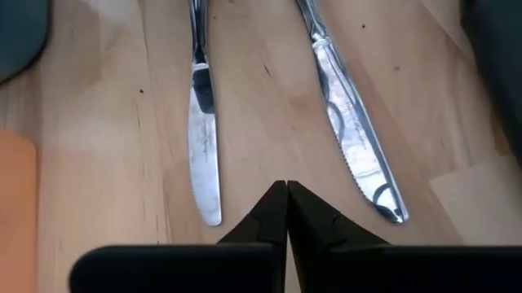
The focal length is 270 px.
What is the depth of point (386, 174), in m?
0.12
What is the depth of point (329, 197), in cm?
12.7
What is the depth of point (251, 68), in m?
0.17
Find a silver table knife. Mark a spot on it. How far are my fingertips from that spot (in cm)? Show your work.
Where the fingertips would meet: at (287, 195), depth ≈ 11.0 cm
Silver table knife: at (357, 141), depth ≈ 13.1 cm
Ahead = object depth - fingertip depth = 13.1 - 11.0 = 2.1 cm
Right of the fingertips ≈ 3.7 cm
Down from the fingertips ≈ -2.3 cm
Total distance = √(ahead² + right² + down²) = √(2.1² + 3.7² + (-2.3)²) = 4.8 cm
